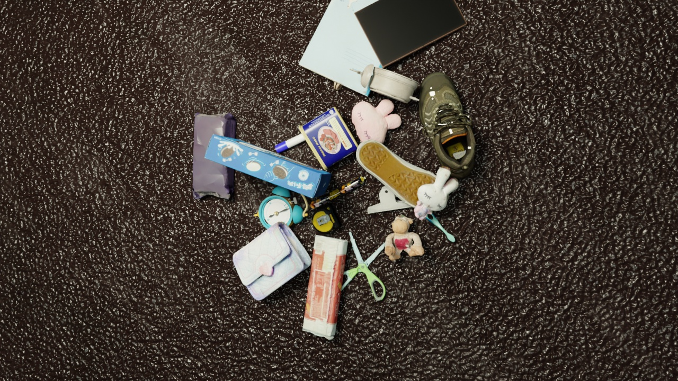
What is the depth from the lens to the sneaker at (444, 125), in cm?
102.0
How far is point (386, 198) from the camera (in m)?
1.084
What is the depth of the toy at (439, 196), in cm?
102.7
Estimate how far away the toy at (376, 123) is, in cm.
109.2
